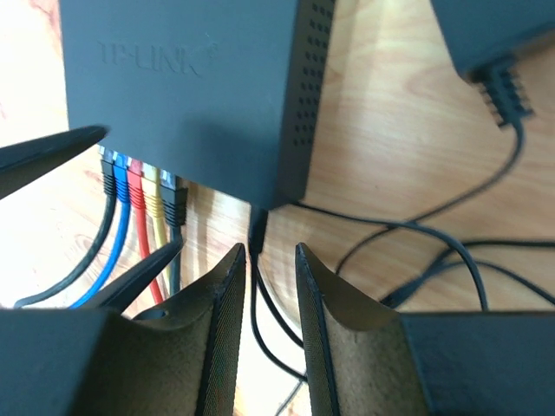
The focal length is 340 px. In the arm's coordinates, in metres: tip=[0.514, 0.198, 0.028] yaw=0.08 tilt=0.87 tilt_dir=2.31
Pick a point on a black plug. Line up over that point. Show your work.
Black plug: pixel (257, 227)
Going straight down, the gripper lands at: (282, 247)
Gap right in the image ≈ 0.000 m
Gap up in the image ≈ 0.013 m
Image right, in the arm's axes = (cos(yaw), sin(yaw)) = (cos(0.08), sin(0.08)) = (0.997, 0.080)
Image up, in the arm's axes = (-sin(yaw), cos(yaw)) = (-0.080, 0.997)
Move = gap right * image right + gap up * image up = 0.000 * (0.997, 0.080) + 0.013 * (-0.080, 0.997) = (-0.001, 0.013) m
Goal = tip + move = (0.514, 0.198) + (-0.001, 0.013) = (0.513, 0.211) m
Distance to move = sqrt((-0.001)^2 + 0.013^2) = 0.013 m
Lined up before moving (within 0.02 m)? 0.013 < 0.02, so yes
